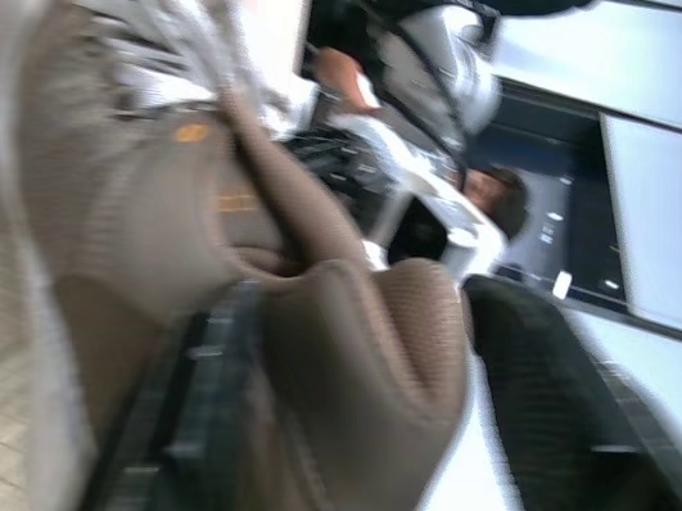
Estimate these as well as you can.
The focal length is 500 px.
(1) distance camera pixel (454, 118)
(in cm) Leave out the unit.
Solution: 29.9
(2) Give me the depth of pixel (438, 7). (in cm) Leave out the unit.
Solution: 29.9
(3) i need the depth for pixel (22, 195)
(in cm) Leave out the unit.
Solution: 12.8
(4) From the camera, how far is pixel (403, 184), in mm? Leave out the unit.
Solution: 237
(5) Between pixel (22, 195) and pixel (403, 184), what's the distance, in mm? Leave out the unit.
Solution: 159
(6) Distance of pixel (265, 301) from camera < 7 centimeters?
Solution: nope
